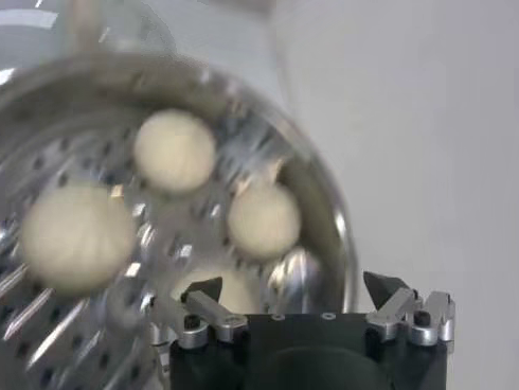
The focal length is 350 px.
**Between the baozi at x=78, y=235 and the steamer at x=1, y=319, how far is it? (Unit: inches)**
About 2.8 inches.

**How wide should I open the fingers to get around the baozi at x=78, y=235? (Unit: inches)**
About 2.7 inches.

